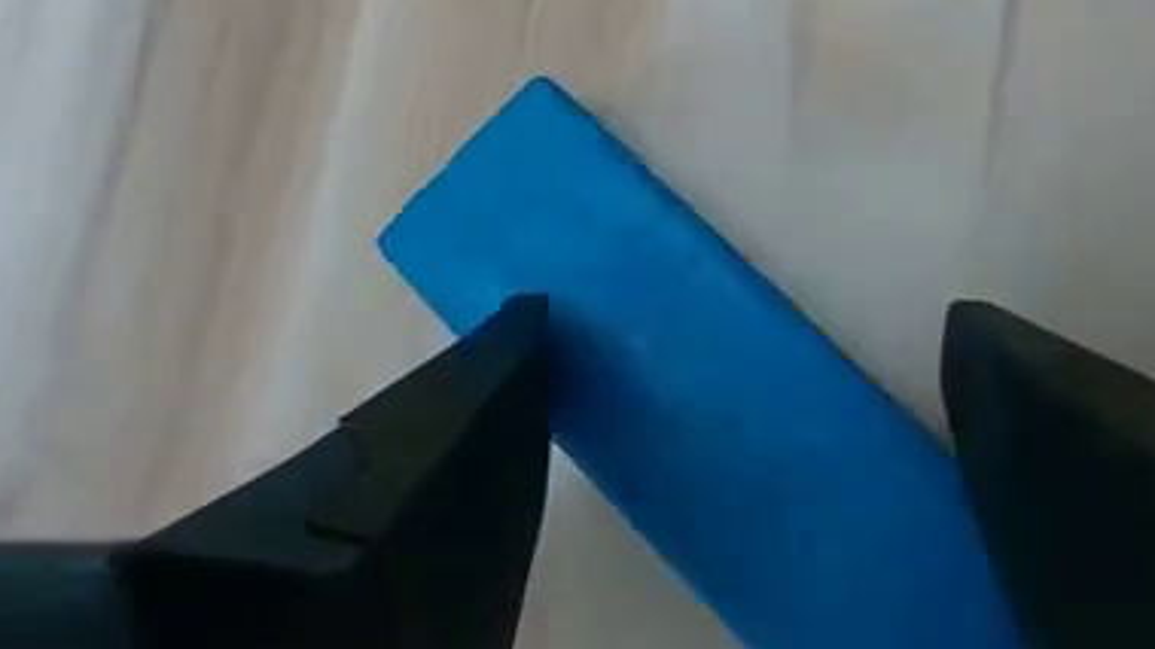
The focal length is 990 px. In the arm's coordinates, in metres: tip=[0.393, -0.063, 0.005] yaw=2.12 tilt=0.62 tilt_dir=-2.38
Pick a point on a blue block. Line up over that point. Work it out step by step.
Blue block: pixel (678, 403)
Going straight down, the gripper lands at: (745, 358)
Gap right in the image ≈ -0.006 m
Gap up in the image ≈ -0.006 m
Image right, in the arm's axes = (cos(yaw), sin(yaw)) = (cos(2.12), sin(2.12)) = (-0.522, 0.853)
Image up, in the arm's axes = (-sin(yaw), cos(yaw)) = (-0.853, -0.522)
Move = gap right × image right + gap up × image up = -0.006 × (-0.522, 0.853) + (-0.006) × (-0.853, -0.522) = (0.008, -0.002) m
Goal = tip + move = (0.393, -0.063) + (0.008, -0.002) = (0.401, -0.065) m
Length of the move = √(0.008² + (-0.002)²) = 0.008 m
Already lined up (within 0.02 m)? 0.008 < 0.02, so yes
